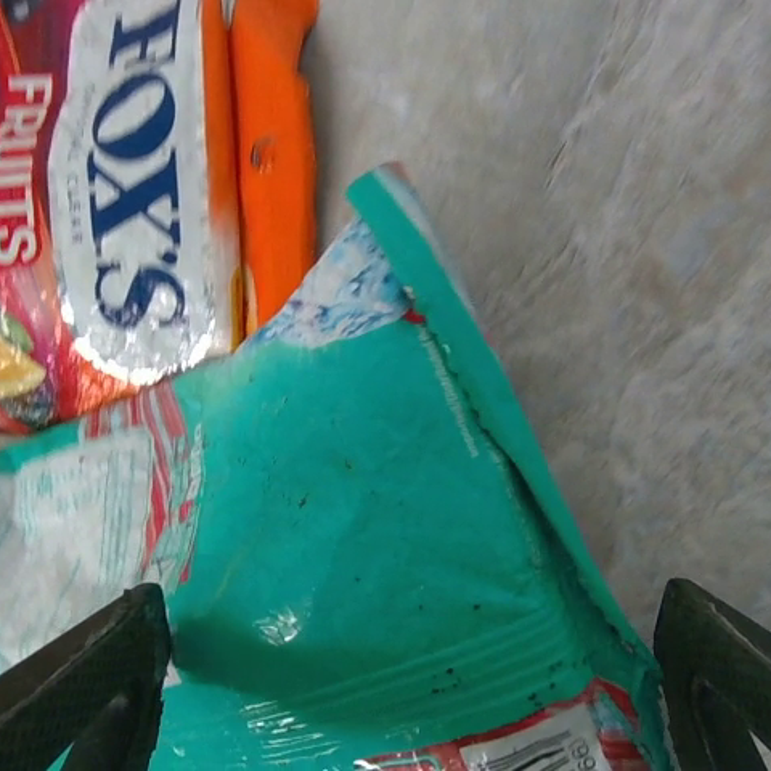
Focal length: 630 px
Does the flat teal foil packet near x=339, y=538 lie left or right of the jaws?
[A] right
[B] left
B
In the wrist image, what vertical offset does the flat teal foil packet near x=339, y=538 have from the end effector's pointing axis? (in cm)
1.5 cm up.
